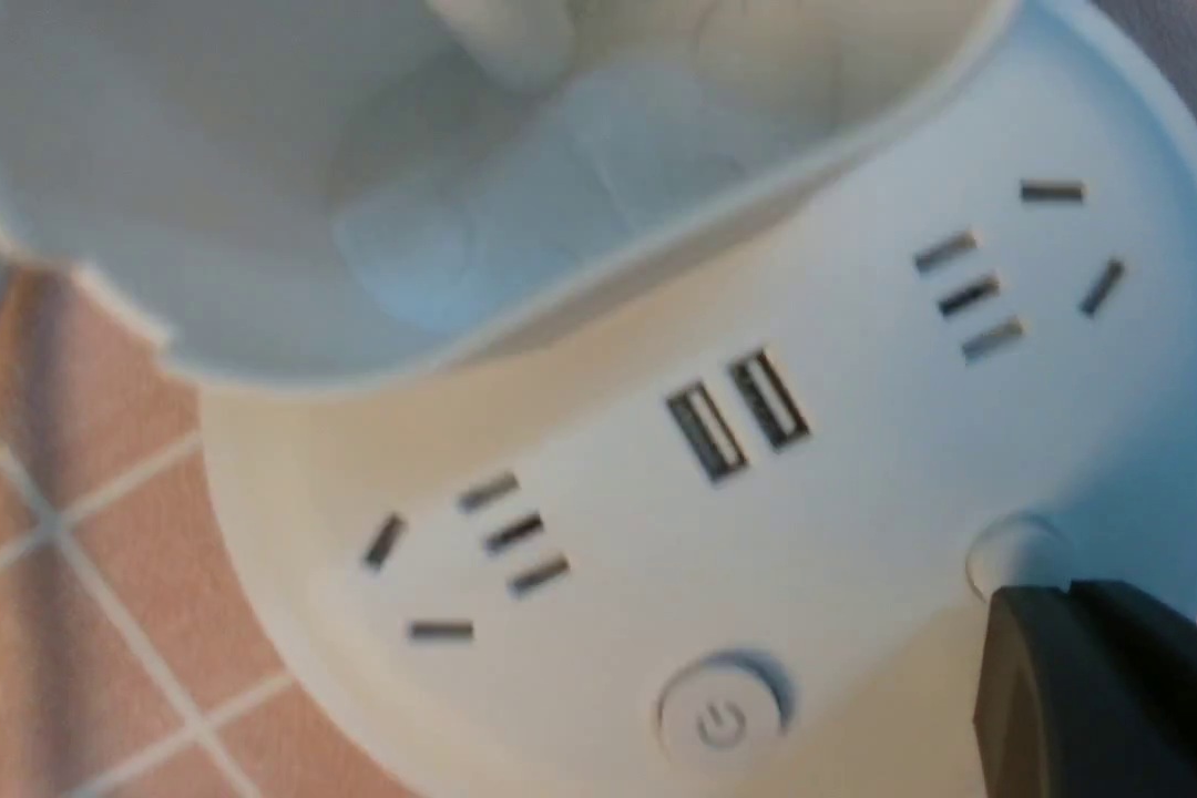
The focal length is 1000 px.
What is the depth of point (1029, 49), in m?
0.111
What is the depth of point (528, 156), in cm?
12.4
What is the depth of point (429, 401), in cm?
11.4
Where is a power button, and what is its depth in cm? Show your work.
Pixel: (723, 718)
Endpoints: (660, 716), (783, 716)
Size in pixels = 783 - 660 = 123 px
Real size ≈ 1.5 cm
Depth = focal length * real size / size in pixels = 1000 * 1.5 / 123 = 12.2 cm
